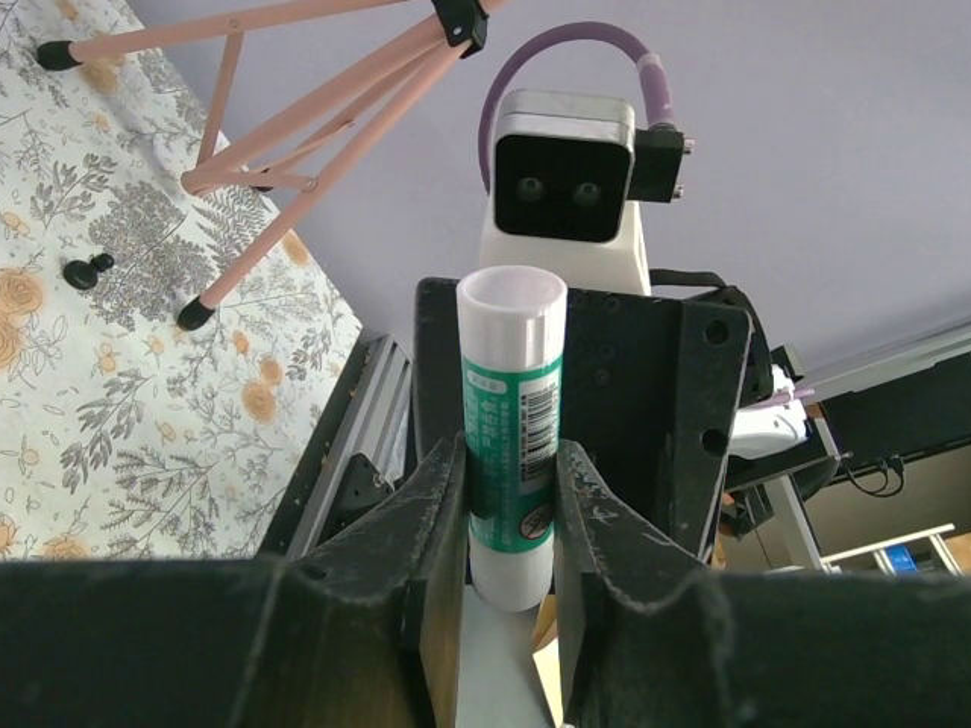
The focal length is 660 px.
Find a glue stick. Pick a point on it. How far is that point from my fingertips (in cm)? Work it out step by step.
Where the fingertips would meet: pixel (509, 453), depth ≈ 14.9 cm
Glue stick: pixel (509, 294), depth ≈ 11.1 cm
Ahead = object depth - fingertip depth = 11.1 - 14.9 = -3.8 cm
Right of the fingertips ≈ 0.0 cm
Down from the fingertips ≈ -3.2 cm
Distance = √(ahead² + right² + down²) = √((-3.8)² + 0.0² + (-3.2)²) = 5.0 cm
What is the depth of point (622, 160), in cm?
19.3
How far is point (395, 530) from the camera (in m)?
0.090
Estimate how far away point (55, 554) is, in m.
0.367
